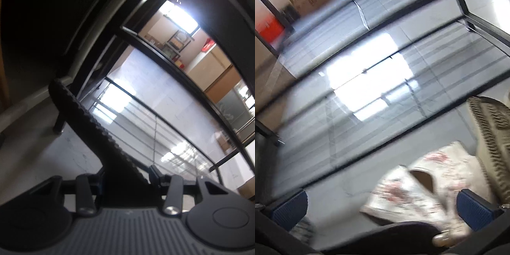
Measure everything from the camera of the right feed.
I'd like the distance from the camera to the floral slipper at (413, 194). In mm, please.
320 mm.
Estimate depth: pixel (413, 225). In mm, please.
228 mm.
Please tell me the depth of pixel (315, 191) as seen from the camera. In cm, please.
52.8 cm.
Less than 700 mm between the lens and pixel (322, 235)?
Yes.
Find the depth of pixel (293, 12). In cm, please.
246.7 cm.
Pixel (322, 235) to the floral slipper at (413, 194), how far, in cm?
24.1 cm.
